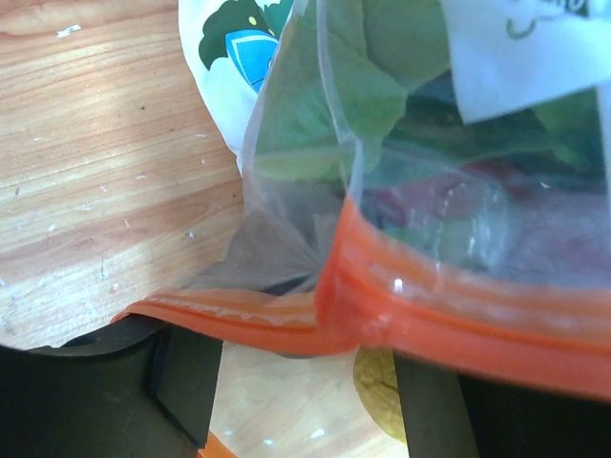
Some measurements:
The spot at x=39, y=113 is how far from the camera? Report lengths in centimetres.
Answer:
15.1
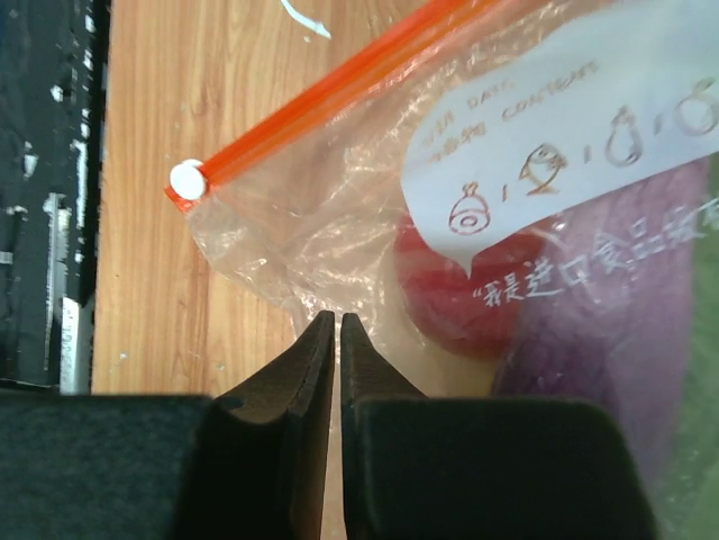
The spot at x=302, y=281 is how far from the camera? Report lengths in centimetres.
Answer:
21.6
